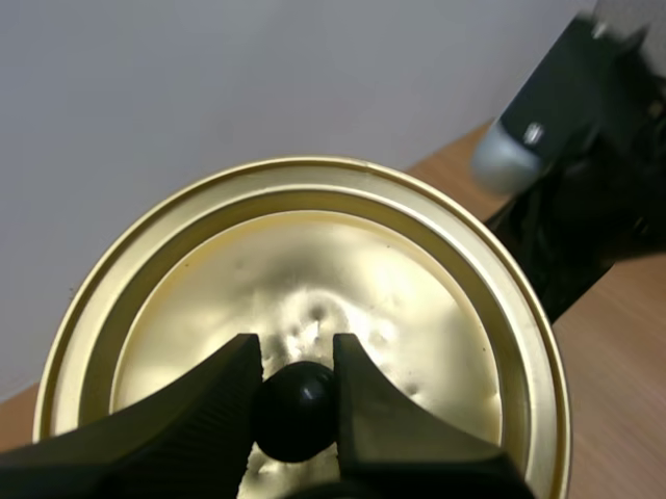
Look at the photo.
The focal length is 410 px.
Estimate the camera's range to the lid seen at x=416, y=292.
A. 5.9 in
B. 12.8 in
A
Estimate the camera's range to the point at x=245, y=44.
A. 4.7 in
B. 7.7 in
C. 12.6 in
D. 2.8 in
C
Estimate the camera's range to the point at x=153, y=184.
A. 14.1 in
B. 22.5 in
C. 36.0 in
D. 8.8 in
A
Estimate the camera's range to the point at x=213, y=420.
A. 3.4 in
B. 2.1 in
A
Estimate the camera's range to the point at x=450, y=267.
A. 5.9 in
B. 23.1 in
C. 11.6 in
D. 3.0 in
A
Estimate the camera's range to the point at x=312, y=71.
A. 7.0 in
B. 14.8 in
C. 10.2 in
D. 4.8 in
B
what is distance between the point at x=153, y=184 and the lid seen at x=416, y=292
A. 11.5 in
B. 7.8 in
A
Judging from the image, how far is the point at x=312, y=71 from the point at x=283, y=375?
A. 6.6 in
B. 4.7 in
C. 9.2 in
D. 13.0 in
D
